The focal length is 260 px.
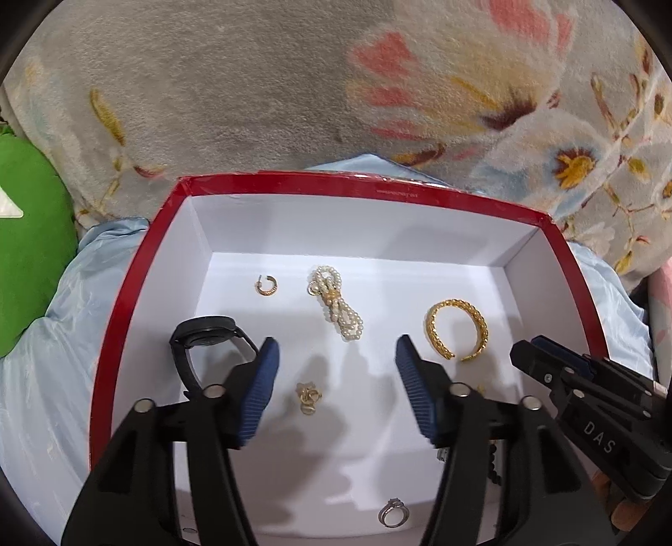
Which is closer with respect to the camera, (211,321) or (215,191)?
(211,321)

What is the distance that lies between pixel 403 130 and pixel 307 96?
0.082 m

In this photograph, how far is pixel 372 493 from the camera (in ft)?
0.429

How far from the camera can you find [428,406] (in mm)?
74

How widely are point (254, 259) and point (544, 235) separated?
0.278 meters

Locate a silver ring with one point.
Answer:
(393, 513)

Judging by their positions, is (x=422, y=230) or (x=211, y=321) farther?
(x=422, y=230)

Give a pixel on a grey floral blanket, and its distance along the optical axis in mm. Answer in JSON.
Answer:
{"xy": [294, 84], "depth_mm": 151}

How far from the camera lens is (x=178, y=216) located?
6.22 inches

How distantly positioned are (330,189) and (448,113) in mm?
116

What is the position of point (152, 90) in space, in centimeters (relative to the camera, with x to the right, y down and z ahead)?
(-14.5, -14.5, 12.6)

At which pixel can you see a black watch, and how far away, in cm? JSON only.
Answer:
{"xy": [202, 340], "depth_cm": 15.8}

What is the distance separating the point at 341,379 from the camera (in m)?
0.177

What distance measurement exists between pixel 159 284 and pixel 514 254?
0.320 metres

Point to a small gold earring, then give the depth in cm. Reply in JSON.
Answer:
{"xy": [309, 397], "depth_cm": 16.6}

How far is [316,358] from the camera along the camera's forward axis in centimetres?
18.4

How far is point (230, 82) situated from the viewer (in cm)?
14.1

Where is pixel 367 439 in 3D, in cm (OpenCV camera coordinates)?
(2.2, 11.7, 15.3)

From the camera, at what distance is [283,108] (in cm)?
16.9

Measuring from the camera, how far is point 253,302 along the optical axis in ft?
0.669

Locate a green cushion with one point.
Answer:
[30,252]

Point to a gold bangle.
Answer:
(456, 330)

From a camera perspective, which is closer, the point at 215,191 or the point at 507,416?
the point at 507,416
